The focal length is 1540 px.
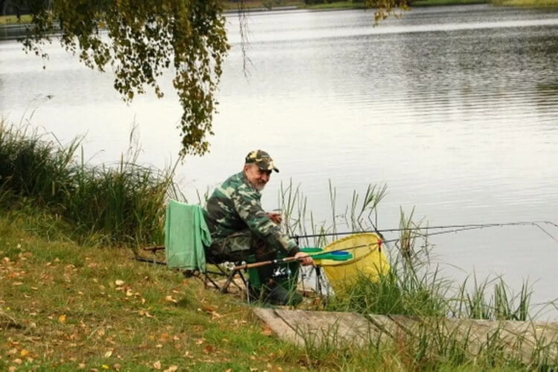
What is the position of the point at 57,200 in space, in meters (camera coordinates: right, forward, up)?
(-2.43, 16.91, -0.16)

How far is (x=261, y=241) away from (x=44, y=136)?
22695 millimetres

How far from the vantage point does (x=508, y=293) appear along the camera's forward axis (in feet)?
50.9

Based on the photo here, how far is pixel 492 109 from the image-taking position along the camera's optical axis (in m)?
37.6

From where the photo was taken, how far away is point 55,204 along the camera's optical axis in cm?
1686

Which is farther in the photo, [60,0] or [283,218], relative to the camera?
[283,218]

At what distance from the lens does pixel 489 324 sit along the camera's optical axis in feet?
36.4

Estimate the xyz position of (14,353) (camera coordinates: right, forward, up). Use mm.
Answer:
(-1565, 9090, -989)

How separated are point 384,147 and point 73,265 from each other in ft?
58.4

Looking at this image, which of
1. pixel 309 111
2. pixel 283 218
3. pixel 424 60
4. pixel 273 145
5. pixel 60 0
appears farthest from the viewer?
pixel 424 60

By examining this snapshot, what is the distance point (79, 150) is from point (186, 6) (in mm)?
16584

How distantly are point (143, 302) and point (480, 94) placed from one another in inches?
1265

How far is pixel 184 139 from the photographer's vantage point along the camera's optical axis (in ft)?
55.7

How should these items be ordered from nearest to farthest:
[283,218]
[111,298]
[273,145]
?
[111,298] → [283,218] → [273,145]

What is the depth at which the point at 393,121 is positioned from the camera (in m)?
36.0

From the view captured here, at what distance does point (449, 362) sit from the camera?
9509 millimetres

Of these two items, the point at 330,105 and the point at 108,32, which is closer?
the point at 108,32

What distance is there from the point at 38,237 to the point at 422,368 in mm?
6588

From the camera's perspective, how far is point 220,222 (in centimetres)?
1279

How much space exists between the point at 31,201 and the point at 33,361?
7.94 metres

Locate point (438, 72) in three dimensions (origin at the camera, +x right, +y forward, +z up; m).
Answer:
(5.60, 54.12, 3.99)

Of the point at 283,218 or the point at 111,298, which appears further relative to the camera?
the point at 283,218

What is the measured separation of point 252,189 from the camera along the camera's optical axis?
1252 cm
